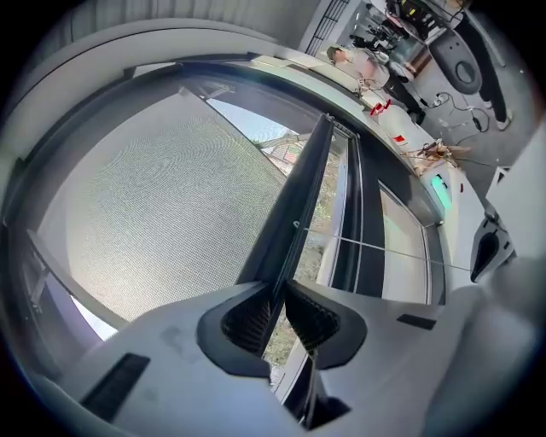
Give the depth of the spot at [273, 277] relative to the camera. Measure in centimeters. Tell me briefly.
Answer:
Around 11.0 centimetres.
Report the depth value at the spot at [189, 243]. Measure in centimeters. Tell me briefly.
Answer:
34.5 centimetres, roughly.
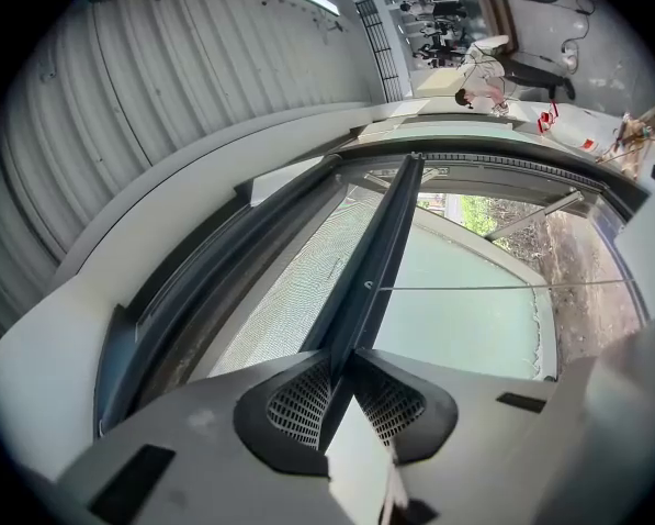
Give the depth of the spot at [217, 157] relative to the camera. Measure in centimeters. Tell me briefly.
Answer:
Around 77.9 centimetres.
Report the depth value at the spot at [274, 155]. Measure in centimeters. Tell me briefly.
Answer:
108.4 centimetres, roughly.
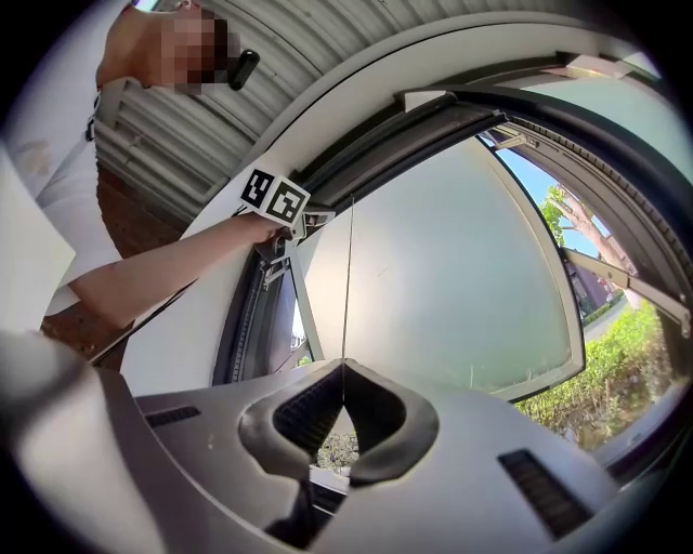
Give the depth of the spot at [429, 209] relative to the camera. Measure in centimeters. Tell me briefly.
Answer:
Around 42.4 centimetres.
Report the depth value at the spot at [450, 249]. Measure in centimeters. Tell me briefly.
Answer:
38.8 centimetres, roughly.
